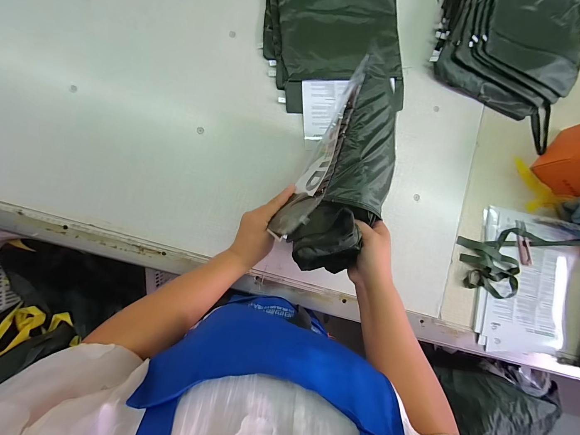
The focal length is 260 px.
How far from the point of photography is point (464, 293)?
1.971 feet

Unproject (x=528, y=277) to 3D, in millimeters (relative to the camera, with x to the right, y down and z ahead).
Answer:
(561, 142, 618)

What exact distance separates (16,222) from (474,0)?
1053mm

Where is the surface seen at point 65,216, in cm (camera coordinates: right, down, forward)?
(-42.0, -0.2, 49.1)

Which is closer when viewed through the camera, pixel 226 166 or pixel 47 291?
pixel 226 166

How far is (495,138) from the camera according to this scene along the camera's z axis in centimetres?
62.6

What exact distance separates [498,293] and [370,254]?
47.3cm

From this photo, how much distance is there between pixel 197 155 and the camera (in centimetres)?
53.1

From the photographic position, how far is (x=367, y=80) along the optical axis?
1.154 feet

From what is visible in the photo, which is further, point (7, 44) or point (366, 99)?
point (7, 44)

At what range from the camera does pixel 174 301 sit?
33.2 centimetres

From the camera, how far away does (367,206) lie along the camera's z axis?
0.34 meters

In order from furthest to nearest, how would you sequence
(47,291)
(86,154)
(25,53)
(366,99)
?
(47,291) → (25,53) → (86,154) → (366,99)

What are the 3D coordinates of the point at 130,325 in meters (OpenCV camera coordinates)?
(-0.183, 0.124, 0.301)

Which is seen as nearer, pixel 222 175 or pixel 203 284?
pixel 203 284

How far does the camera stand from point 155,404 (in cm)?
17.8

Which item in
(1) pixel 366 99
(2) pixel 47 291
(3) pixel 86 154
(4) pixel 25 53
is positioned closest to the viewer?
(1) pixel 366 99

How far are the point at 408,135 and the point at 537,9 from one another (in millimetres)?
470

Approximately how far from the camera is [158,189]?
520 mm

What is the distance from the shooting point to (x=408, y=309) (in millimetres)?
579

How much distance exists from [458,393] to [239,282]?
0.88 metres

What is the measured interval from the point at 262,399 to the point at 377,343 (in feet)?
0.66

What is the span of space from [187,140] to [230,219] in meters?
0.18
